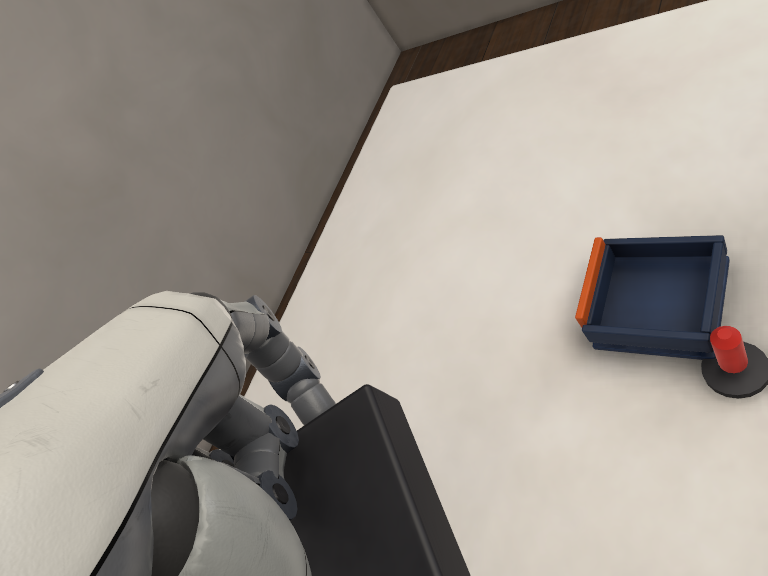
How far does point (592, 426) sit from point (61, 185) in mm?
1660

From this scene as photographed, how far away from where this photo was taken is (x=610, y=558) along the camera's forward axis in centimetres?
47.2

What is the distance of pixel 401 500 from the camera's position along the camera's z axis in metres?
0.160

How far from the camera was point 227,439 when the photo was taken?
0.161 metres

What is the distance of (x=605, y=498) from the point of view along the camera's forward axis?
49.8 cm

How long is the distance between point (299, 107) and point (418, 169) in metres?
1.587

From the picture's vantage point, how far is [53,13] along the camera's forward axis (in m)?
1.619

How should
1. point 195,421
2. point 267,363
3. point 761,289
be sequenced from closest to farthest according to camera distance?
point 195,421, point 267,363, point 761,289

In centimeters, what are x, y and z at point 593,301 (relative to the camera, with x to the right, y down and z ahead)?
(20.8, 1.3, 55.4)

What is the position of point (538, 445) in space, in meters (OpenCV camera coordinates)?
(0.155, 0.158, 0.558)

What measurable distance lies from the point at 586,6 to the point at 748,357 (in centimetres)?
210.9

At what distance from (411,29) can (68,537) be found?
9.590 feet

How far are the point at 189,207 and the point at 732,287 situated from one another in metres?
1.779

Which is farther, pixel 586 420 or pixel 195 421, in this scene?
pixel 586 420

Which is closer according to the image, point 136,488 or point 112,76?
point 136,488

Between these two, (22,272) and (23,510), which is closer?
(23,510)

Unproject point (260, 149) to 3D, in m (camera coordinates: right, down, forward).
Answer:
(-0.485, -0.544, 2.189)

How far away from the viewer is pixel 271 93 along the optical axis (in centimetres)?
222.3

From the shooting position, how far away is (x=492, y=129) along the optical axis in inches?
33.75

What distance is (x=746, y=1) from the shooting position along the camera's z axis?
2.324 ft

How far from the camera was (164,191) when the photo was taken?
1.892 metres

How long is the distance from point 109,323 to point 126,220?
1.860m

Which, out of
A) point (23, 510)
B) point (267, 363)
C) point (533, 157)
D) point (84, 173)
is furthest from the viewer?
point (84, 173)
